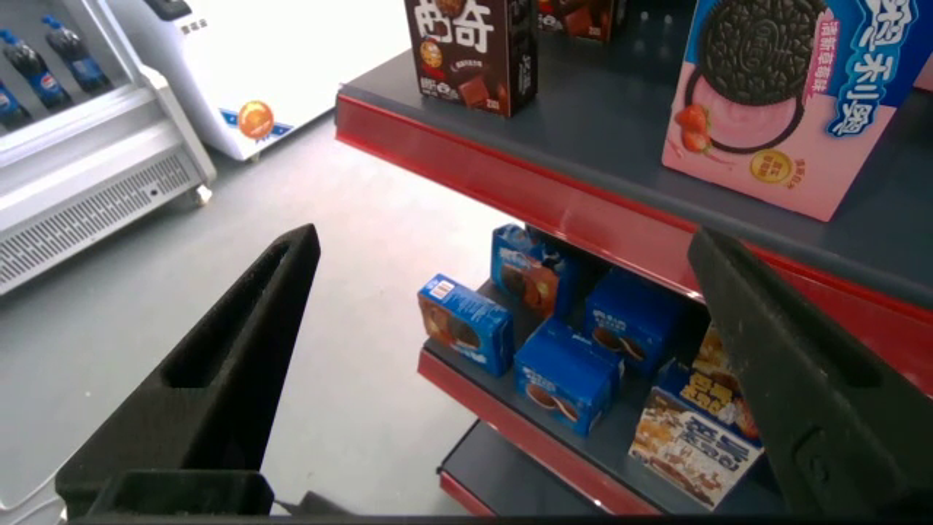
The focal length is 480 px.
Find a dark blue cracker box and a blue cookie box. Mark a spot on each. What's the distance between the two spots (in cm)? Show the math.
Dark blue cracker box: at (468, 323), depth ≈ 62.7 cm
Blue cookie box: at (636, 308), depth ≈ 62.1 cm
Offset in the image plane ≈ 21.9 cm
Depth offset = 62.7 - 62.1 = 0.6 cm
Distance = √(offset in the image plane² + depth offset²) = √(21.9² + 0.6²) = 21.9 cm
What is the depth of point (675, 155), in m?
0.29
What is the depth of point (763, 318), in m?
0.10
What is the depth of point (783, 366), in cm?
8.8
